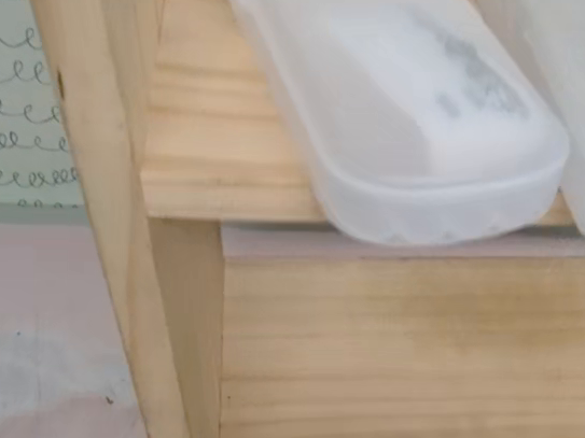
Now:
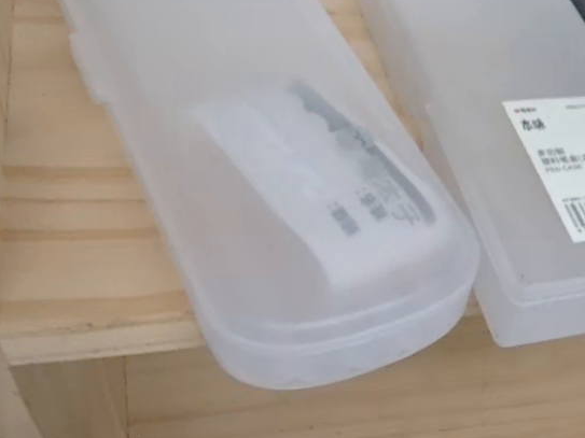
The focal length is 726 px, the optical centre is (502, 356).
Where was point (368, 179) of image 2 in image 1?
[472, 78]
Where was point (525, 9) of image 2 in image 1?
out of view
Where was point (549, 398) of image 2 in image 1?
out of view
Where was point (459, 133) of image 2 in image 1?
[555, 49]
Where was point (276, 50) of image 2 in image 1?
out of view
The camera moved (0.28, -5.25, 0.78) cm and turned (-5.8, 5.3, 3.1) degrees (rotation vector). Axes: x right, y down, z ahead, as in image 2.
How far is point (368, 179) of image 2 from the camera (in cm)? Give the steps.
In image 1: (472, 78)
Lens distortion: small, but non-square pixels can throw off triangulation
Depth by eye ≈ 19.8 cm
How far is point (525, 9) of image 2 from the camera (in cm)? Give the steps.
In image 1: out of view, so can't triangulate
Depth by eye ≈ 25.5 cm
